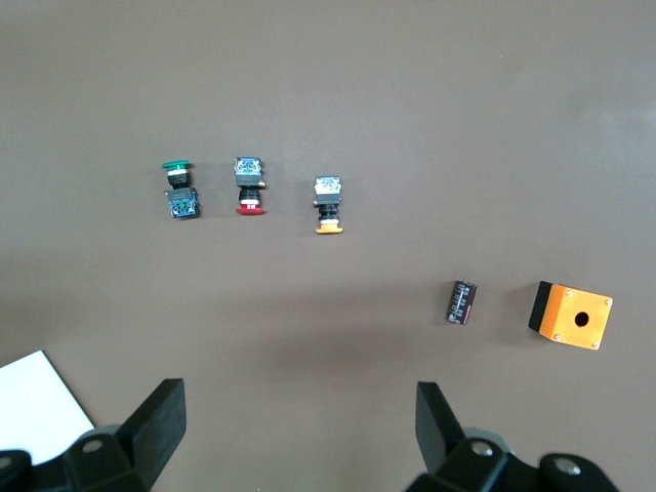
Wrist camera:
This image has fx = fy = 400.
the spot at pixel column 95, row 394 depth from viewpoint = 607 mm
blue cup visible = no
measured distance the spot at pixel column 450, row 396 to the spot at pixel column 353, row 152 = 409 mm
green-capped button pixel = column 178, row 190
